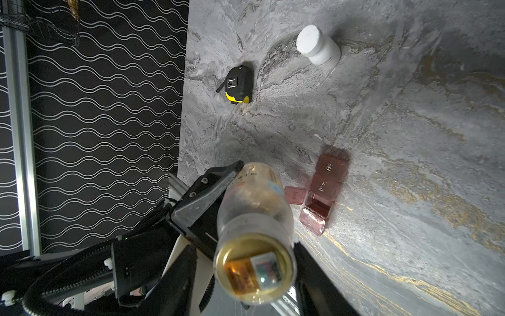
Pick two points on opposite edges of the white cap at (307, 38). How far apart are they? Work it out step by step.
Actual span ≈ 3.0 cm
Edge pixels: (300, 31), (316, 47)
Span in the image = √((316 - 300)² + (47 - 31)²) = 23 px
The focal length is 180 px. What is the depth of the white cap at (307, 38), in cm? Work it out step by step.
Distance from the camera = focal length · actual span / span in the image = 180 · 3.0 / 23 = 23.5 cm
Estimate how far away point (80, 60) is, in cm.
49.3
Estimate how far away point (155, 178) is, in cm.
70.3
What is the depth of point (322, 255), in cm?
28.9
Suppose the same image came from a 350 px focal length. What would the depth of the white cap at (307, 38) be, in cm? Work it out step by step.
Distance from the camera = focal length · actual span / span in the image = 350 · 3.0 / 23 = 45.7 cm
